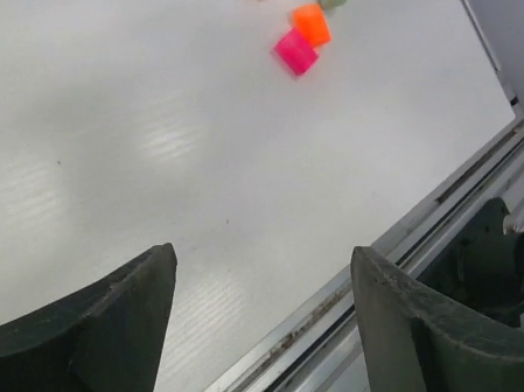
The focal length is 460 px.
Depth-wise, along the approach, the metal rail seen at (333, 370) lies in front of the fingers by thirty-two millimetres.
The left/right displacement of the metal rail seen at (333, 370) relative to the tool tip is forty-three millimetres right.
